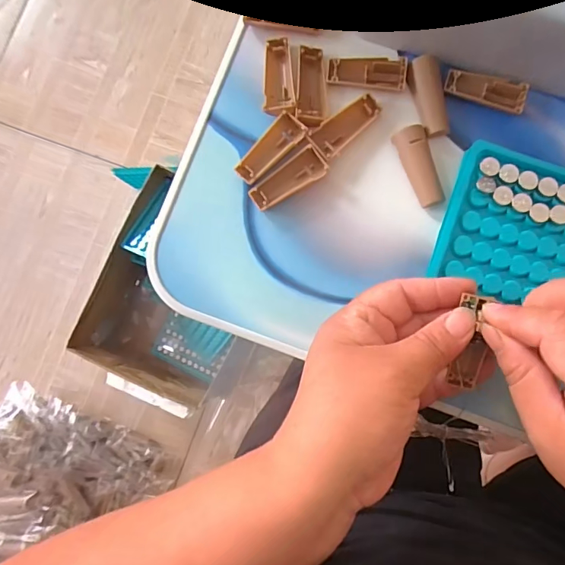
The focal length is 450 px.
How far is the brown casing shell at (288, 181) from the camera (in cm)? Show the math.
Endpoints: (256, 206), (323, 156)
Physical size ≈ 5.2 cm
Size in pixels = √((323 - 256)² + (206 - 156)²) = 84 px
Distance = focal length × physical size / size in pixels = 450 × 5.2 / 84 = 27.9 cm
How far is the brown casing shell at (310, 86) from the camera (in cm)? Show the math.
Endpoints: (310, 47), (310, 127)
Physical size ≈ 5.1 cm
Size in pixels = 127 - 47 = 80 px
Distance = focal length × physical size / size in pixels = 450 × 5.1 / 80 = 28.7 cm
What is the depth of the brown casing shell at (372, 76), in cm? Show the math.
Endpoints: (326, 74), (407, 74)
Physical size ≈ 5.1 cm
Size in pixels = 407 - 326 = 81 px
Distance = focal length × physical size / size in pixels = 450 × 5.1 / 81 = 28.3 cm
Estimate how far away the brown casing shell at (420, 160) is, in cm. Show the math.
Endpoints: (405, 126), (438, 204)
Physical size ≈ 5.2 cm
Size in pixels = √((438 - 405)² + (204 - 126)²) = 85 px
Distance = focal length × physical size / size in pixels = 450 × 5.2 / 85 = 27.5 cm
